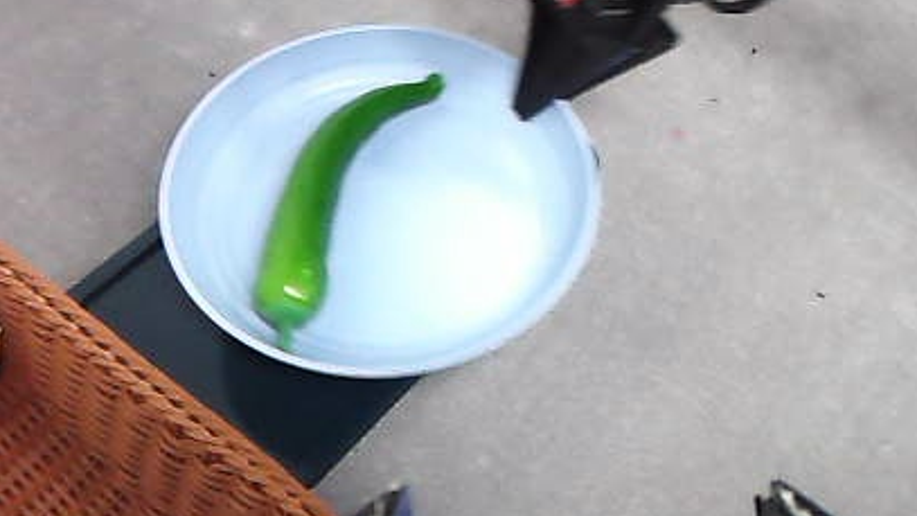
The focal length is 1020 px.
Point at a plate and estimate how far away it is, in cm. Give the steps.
Pixel: (463, 244)
Endpoints: (158, 201), (600, 201)
Span in the image = 600 - 158 = 442 px
Physical span ≈ 21.7 cm
Distance = focal length * physical span / span in the image = 1020 * 21.7 / 442 = 50.1 cm
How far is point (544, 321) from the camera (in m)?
0.53
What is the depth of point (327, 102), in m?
0.57
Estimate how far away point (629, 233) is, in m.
0.56
